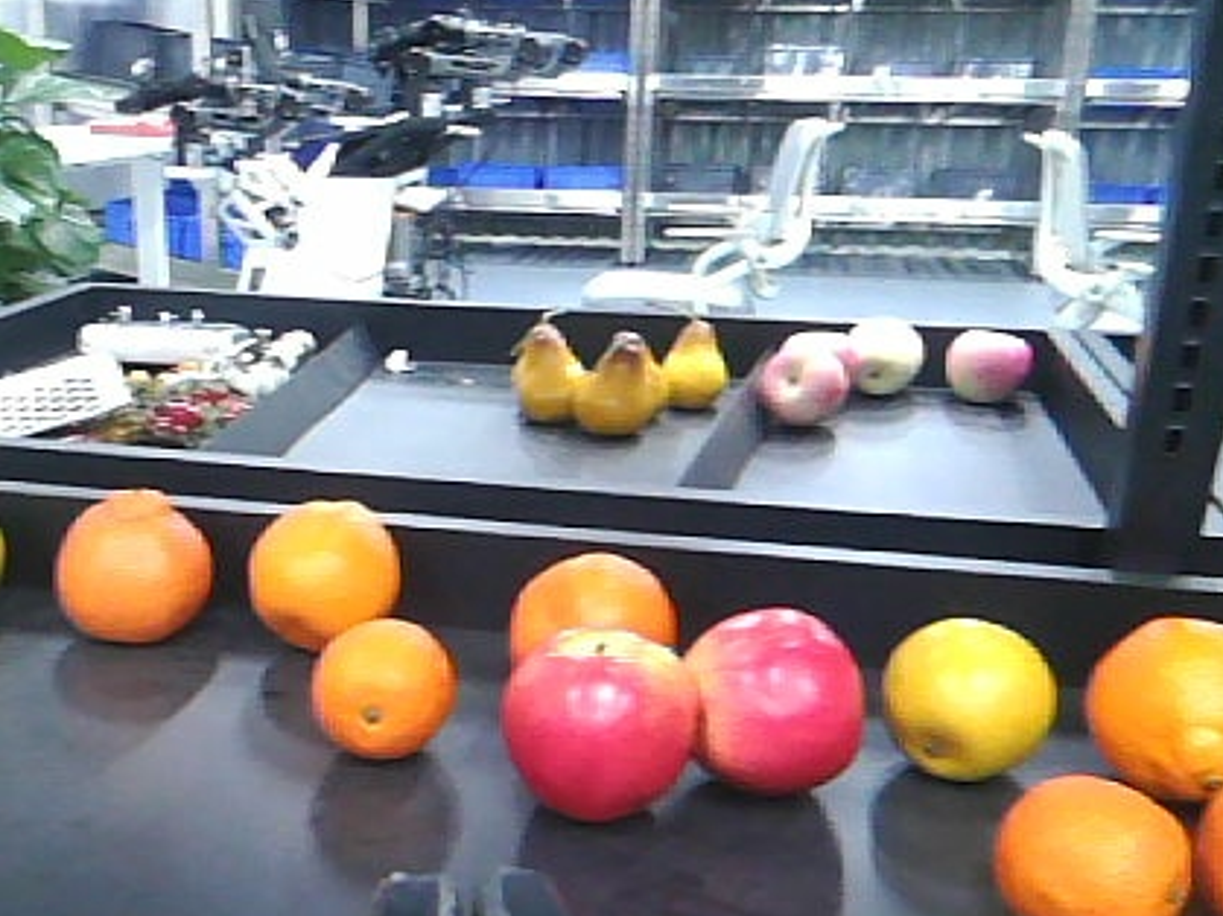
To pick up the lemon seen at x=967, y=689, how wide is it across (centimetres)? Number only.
8.2

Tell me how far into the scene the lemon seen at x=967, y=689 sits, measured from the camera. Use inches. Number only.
28.6

